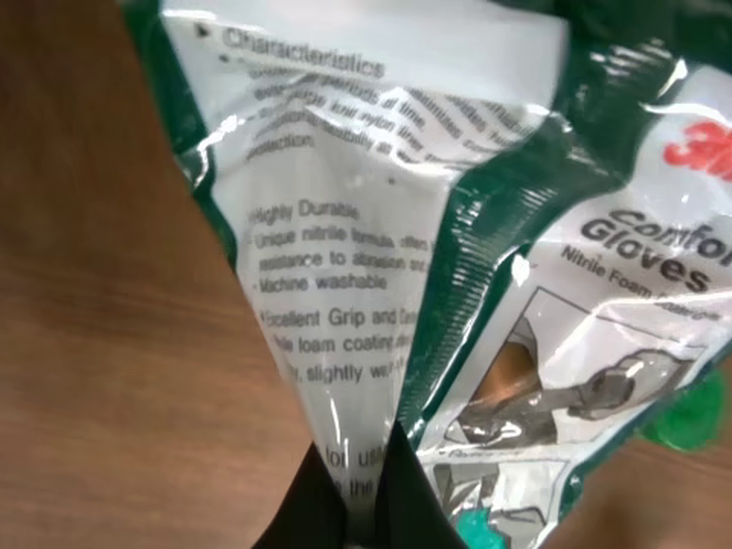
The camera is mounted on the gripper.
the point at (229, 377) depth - 12.0 in
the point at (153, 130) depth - 11.5 in
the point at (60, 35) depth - 10.9 in
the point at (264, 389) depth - 12.3 in
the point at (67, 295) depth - 10.8 in
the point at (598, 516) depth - 15.9 in
